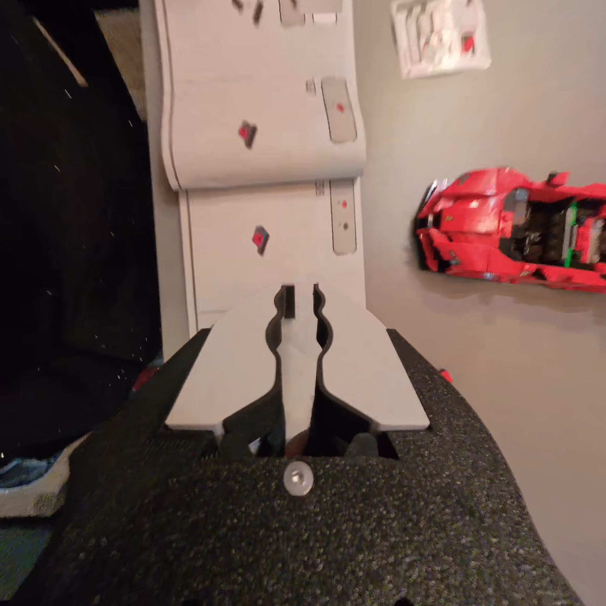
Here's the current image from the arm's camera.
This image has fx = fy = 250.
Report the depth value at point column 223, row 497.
About 4.7 centimeters.

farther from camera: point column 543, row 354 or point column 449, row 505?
Point column 543, row 354.

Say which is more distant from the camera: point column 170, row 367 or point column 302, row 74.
Point column 302, row 74.

